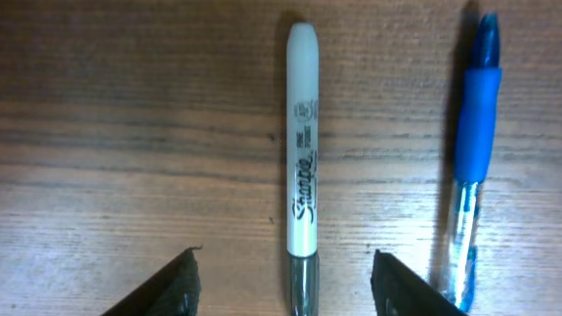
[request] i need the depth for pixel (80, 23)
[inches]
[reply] 4.6 inches
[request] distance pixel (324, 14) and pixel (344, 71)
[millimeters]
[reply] 21 millimeters
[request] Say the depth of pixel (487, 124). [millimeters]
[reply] 109 millimeters
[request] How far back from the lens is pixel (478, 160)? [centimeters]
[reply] 11.3 centimeters
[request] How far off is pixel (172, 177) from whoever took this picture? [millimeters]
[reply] 134 millimeters
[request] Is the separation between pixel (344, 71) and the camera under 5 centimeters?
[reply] no
